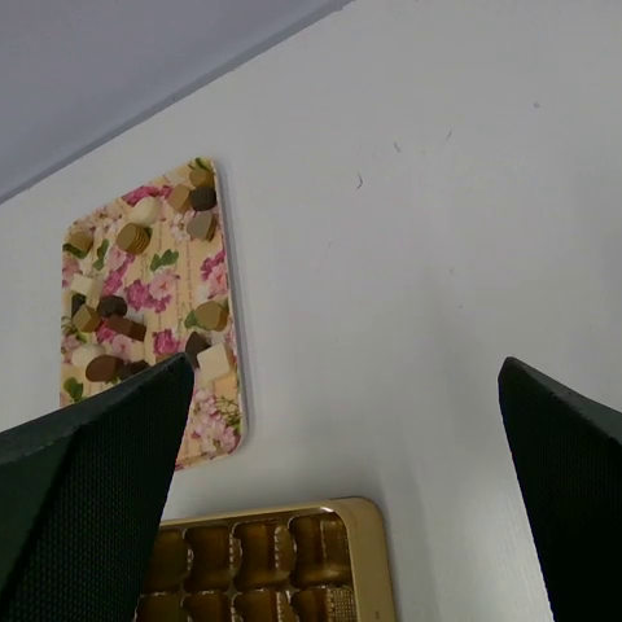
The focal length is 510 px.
Q1. Is the horizontal gap from the floral tray at (179, 272) to the left edge bigger than half the image width?
A1. No

Q2. If the caramel block at (122, 324) were shoved to the right across the picture, would it head toward the edge or the middle?
A2. The middle

Q3. Would the floral tray at (179, 272) get closer to the centre if the camera's view shifted left?
A3. Yes

